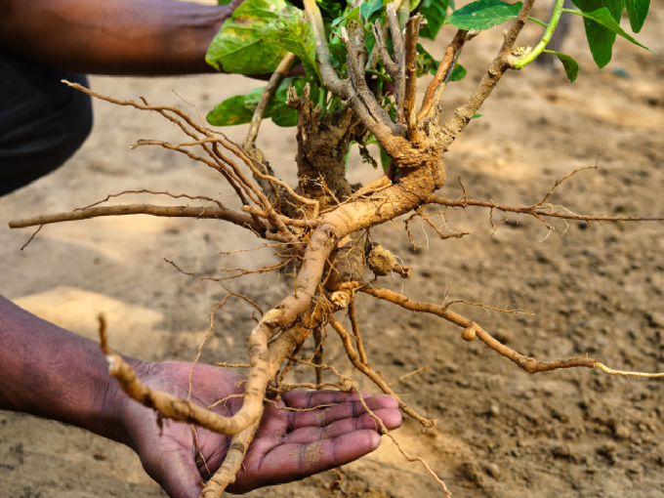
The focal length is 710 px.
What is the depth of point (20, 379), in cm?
44.5
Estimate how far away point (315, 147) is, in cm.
48.5
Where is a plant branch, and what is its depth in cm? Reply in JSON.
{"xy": [411, 77], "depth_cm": 41.5}
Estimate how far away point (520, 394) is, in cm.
58.7
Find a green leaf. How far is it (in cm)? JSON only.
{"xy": [602, 33], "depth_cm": 45.6}
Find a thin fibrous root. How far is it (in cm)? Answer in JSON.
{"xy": [374, 374], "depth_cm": 47.9}
